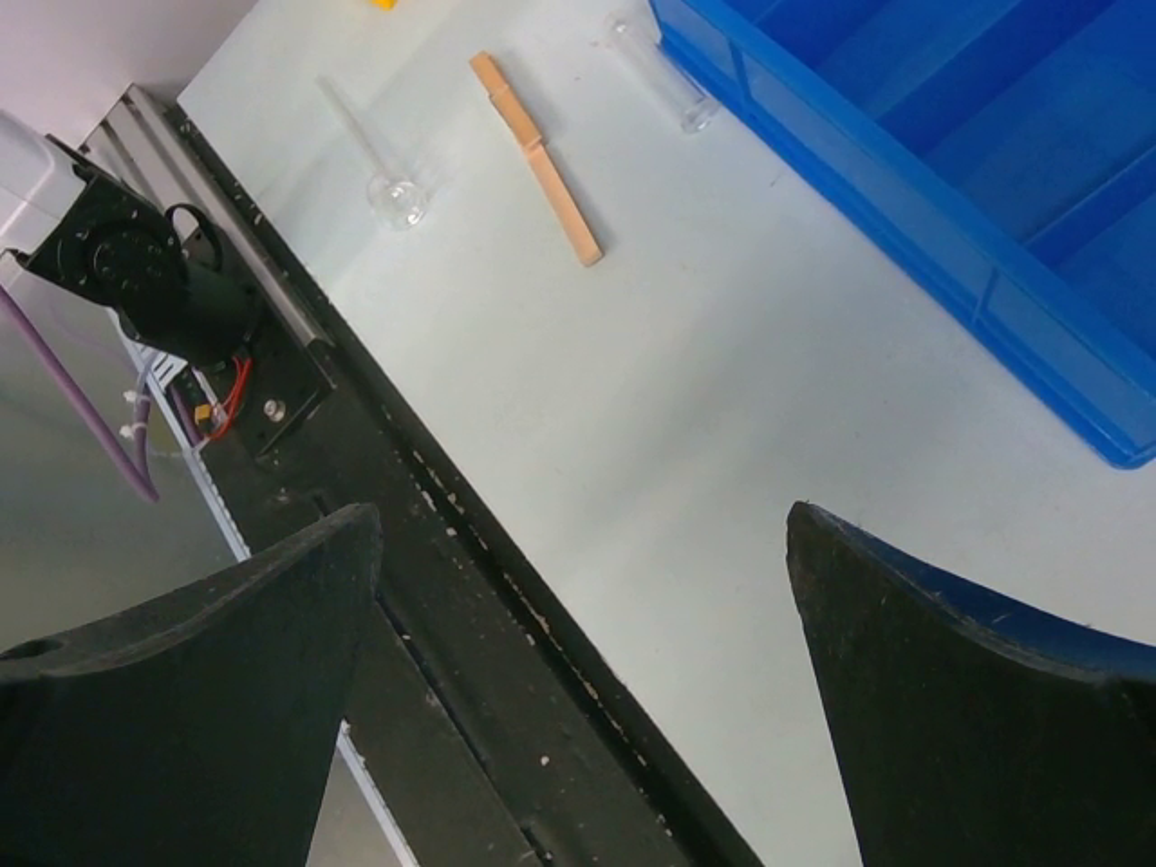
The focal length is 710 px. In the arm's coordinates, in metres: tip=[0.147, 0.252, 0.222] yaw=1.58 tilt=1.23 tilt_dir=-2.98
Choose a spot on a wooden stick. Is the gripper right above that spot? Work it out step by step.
Wooden stick: pixel (528, 136)
Going straight down, the gripper lands at: (753, 597)
Error right in the image ≈ -0.110 m
Error up in the image ≈ 0.278 m
Image right, in the arm's axes = (cos(yaw), sin(yaw)) = (cos(1.58), sin(1.58)) = (-0.009, 1.000)
Image up, in the arm's axes = (-sin(yaw), cos(yaw)) = (-1.000, -0.009)
Move = error right × image right + error up × image up = -0.110 × (-0.009, 1.000) + 0.278 × (-1.000, -0.009) = (-0.277, -0.113) m
Target = tip + move = (0.147, 0.252) + (-0.277, -0.113) = (-0.130, 0.139) m
Distance to move = √((-0.277)² + (-0.113)²) = 0.299 m
Lined up (within 0.02 m)? 0.299 ≥ 0.02, so no
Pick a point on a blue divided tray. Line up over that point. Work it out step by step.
Blue divided tray: pixel (978, 130)
Going straight down, the gripper lands at: (753, 597)
Error right in the image ≈ 0.126 m
Error up in the image ≈ 0.212 m
Image right, in the arm's axes = (cos(yaw), sin(yaw)) = (cos(1.58), sin(1.58)) = (-0.009, 1.000)
Image up, in the arm's axes = (-sin(yaw), cos(yaw)) = (-1.000, -0.009)
Move = error right × image right + error up × image up = 0.126 × (-0.009, 1.000) + 0.212 × (-1.000, -0.009) = (-0.213, 0.124) m
Target = tip + move = (0.147, 0.252) + (-0.213, 0.124) = (-0.066, 0.376) m
Distance to move = √((-0.213)² + 0.124²) = 0.246 m
Lined up before moving (within 0.02 m)? 0.246 ≥ 0.02, so no
